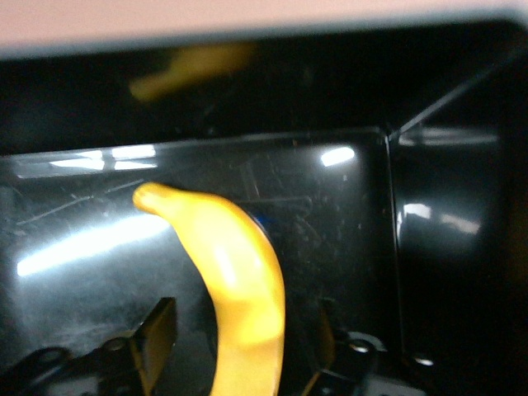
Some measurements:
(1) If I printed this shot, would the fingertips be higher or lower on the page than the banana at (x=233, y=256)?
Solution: lower
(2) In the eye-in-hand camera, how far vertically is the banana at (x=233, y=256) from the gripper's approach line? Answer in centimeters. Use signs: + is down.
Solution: -3.8
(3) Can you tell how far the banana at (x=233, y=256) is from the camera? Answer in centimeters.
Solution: 14.8
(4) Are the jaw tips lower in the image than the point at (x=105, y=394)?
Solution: no
